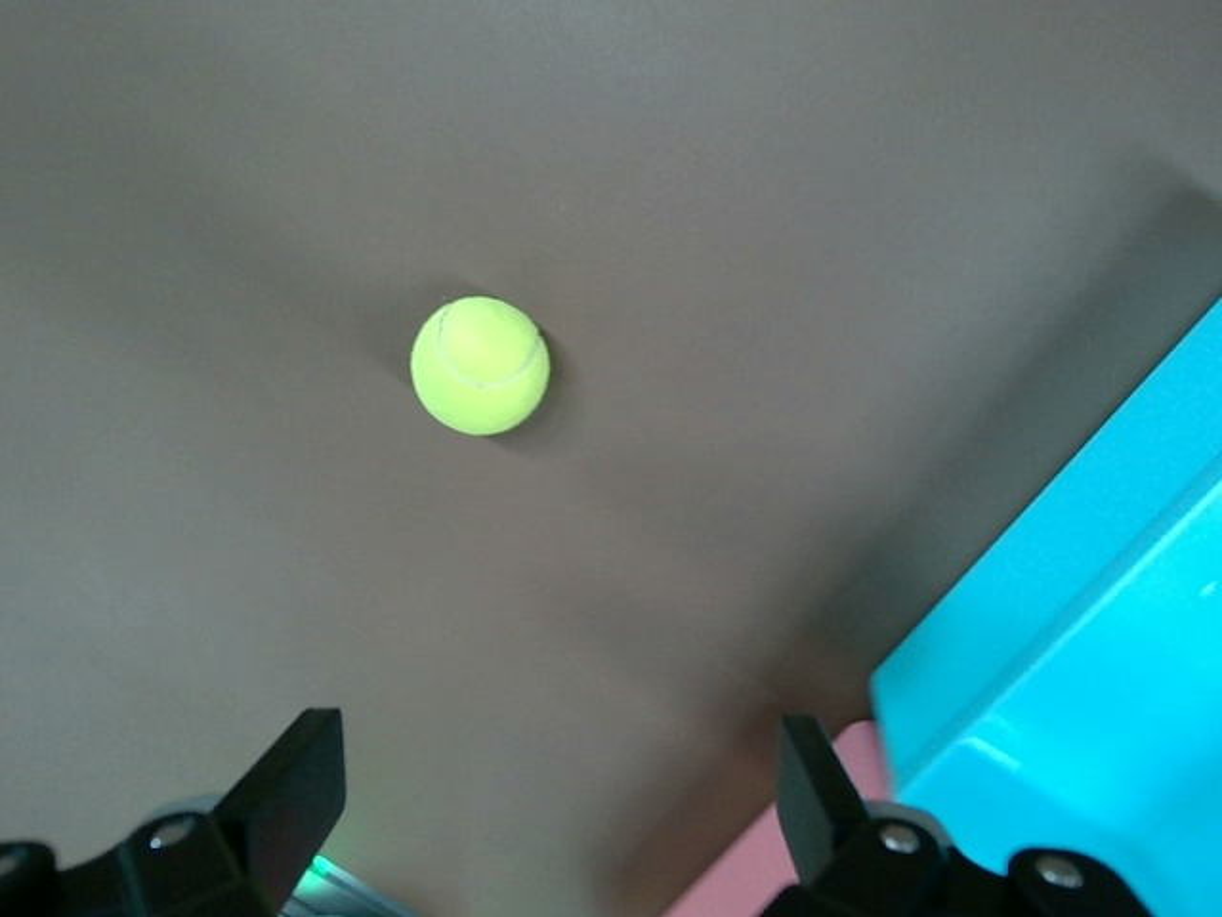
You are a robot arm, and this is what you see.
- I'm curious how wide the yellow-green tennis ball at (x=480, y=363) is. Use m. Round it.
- Something like 0.07 m.
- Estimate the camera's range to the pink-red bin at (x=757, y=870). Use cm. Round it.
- Its depth is about 42 cm.
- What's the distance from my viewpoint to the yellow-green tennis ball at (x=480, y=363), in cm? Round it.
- 35 cm, roughly.
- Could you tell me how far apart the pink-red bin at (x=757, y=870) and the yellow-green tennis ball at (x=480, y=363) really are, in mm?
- Close to 327 mm.
